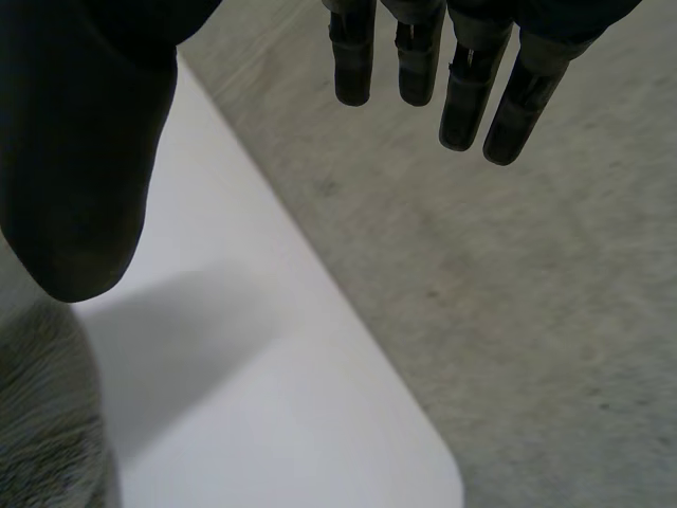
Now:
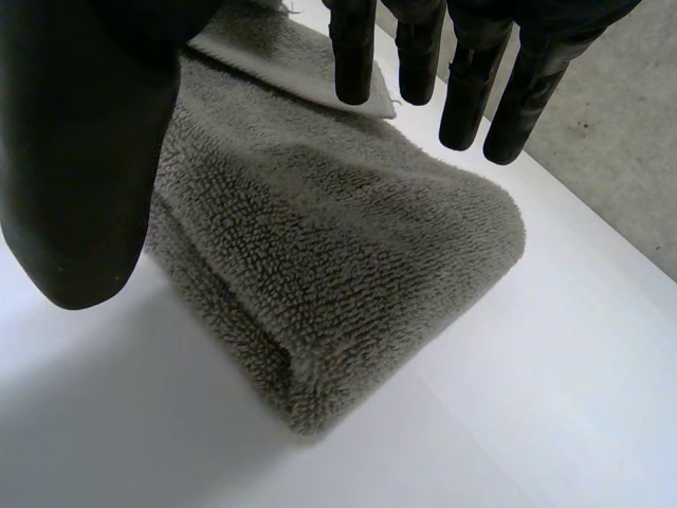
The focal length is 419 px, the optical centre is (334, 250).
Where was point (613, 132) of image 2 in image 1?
[447, 167]
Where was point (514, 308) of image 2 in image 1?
[268, 376]
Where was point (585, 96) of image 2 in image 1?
[421, 129]
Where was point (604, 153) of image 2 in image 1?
[440, 188]
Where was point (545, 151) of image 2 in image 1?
[388, 182]
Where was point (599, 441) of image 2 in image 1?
out of view
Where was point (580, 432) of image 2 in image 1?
out of view
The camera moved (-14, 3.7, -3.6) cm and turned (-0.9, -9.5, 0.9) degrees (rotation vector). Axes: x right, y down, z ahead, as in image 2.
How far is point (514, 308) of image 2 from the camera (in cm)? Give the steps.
Match in image 1: (268, 376)
Lens distortion: small
Corrected for the turn = (268, 376) rotated by (0.9, 9.5, -0.9) degrees = (340, 368)
Shift in x = 340 - 514 = -174 px
Pixels from centre = 340 - 334 = 6 px
Depth = (focal length × move right - pixels from centre × move ahead) / shift = (419 × (-14) - 6 × (-3.6)) / (-174) = (-5866 - (-21.6)) / (-174) = -5844.4 / (-174) = 33.6 cm
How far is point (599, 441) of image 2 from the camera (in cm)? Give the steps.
Match in image 1: out of view, so can't triangulate
Estimated depth ≈ 27.7 cm
